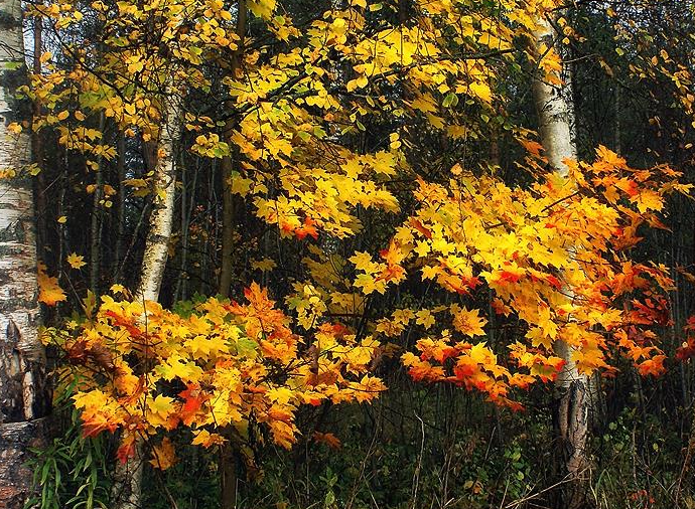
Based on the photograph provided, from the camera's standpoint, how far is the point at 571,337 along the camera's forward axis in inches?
196

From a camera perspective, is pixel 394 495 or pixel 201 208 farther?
pixel 201 208

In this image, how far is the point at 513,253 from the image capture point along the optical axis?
4.82 m

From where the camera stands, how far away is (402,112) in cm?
548

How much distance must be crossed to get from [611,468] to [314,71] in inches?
139

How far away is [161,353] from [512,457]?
2915mm

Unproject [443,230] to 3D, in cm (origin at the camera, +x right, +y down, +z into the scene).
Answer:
(65, -16, 497)

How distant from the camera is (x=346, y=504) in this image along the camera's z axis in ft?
15.4

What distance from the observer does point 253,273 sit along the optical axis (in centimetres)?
689

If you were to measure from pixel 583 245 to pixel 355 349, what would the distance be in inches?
71.5

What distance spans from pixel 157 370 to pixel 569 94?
12.9ft

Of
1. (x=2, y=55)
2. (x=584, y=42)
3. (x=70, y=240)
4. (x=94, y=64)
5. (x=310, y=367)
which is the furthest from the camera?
(x=70, y=240)

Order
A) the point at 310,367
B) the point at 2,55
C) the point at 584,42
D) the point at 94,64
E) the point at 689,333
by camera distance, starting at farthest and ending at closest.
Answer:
the point at 584,42
the point at 689,333
the point at 94,64
the point at 310,367
the point at 2,55

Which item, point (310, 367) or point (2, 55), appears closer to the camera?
point (2, 55)

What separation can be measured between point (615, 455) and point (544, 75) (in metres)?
2.90

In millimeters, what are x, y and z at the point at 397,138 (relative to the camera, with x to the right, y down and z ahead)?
(346, -810, 5132)

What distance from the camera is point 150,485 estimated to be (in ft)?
16.8

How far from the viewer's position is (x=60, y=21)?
176 inches

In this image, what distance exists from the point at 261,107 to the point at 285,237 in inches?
68.8

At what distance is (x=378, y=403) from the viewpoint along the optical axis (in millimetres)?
6747

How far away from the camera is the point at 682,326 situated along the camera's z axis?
8328 mm

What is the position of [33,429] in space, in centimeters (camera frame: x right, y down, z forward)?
(-172, 96, 396)

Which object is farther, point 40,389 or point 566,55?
point 566,55
